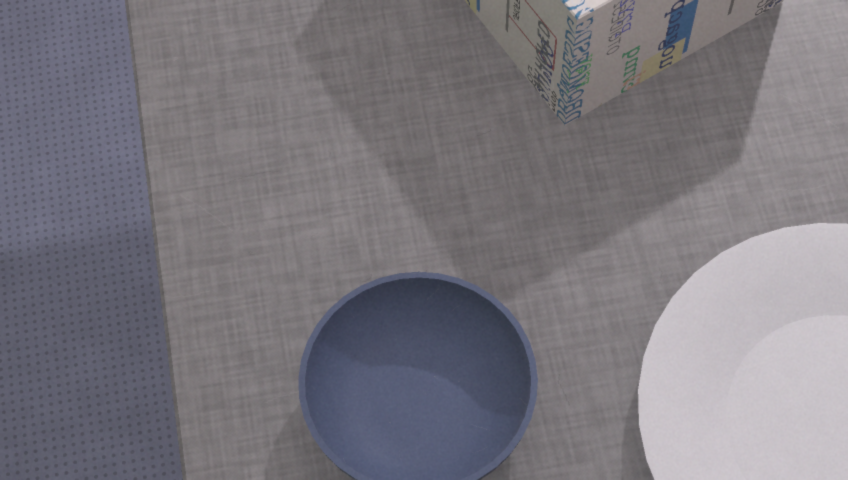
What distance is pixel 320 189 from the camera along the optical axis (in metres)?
0.808

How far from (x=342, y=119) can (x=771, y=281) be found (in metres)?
0.230

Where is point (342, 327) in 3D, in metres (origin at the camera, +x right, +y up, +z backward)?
(-0.038, -0.041, -0.752)

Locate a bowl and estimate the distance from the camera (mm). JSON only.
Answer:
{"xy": [418, 380], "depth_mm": 756}

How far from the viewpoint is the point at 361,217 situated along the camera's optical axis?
2.627 ft

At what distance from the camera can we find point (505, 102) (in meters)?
0.830

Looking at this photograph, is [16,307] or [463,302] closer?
[463,302]

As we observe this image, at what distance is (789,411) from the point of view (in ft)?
2.448

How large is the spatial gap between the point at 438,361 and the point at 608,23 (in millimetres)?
178

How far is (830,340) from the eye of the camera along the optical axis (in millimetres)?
762

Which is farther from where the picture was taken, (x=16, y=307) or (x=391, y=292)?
(x=16, y=307)

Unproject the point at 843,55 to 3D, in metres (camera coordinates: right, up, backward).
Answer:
(0.218, 0.096, -0.840)

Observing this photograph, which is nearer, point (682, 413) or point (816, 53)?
point (682, 413)

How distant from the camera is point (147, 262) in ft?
5.808

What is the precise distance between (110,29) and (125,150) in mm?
169

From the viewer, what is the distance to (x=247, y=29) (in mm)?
853

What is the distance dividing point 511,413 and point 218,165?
20.1 centimetres

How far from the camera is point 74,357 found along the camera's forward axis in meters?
1.720
